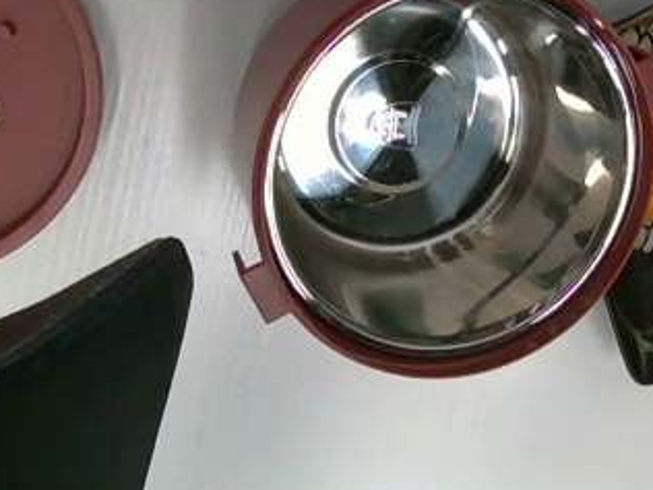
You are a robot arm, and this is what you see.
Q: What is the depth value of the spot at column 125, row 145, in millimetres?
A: 331mm
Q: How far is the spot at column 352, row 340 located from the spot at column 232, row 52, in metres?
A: 0.126m
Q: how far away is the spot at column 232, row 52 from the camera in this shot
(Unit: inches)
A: 12.8in
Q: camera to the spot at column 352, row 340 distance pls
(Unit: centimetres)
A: 28.4cm
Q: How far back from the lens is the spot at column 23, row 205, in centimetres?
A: 32.2cm
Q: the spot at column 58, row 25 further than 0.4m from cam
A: no
